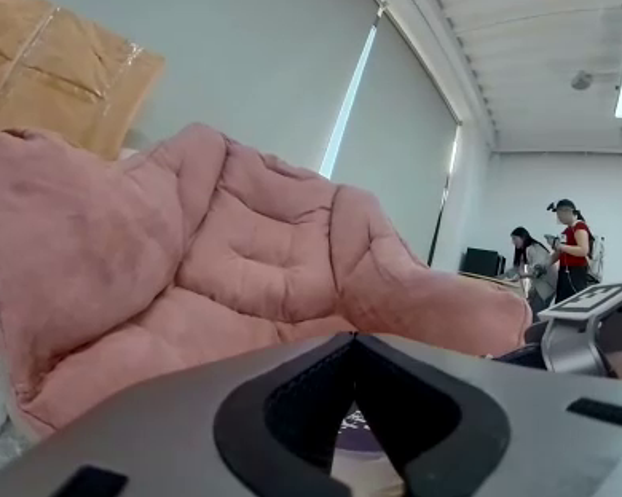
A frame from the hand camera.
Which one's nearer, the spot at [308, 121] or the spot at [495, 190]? the spot at [308, 121]
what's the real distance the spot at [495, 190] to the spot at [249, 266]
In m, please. 3.65 m
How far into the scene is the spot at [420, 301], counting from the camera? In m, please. 0.35 m
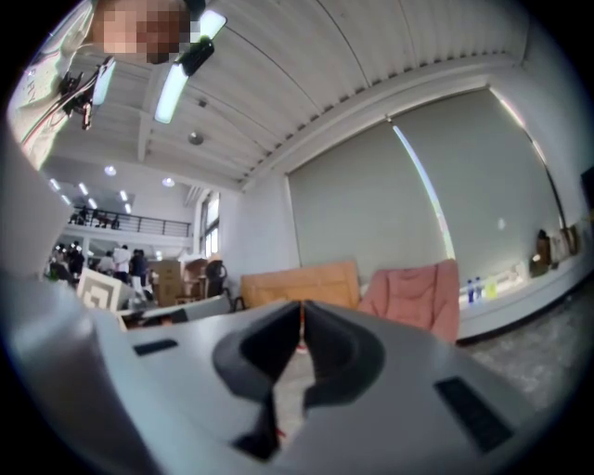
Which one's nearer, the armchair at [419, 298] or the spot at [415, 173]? the armchair at [419, 298]
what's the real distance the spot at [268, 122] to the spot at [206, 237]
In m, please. 4.85 m
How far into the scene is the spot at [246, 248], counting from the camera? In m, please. 2.54 m
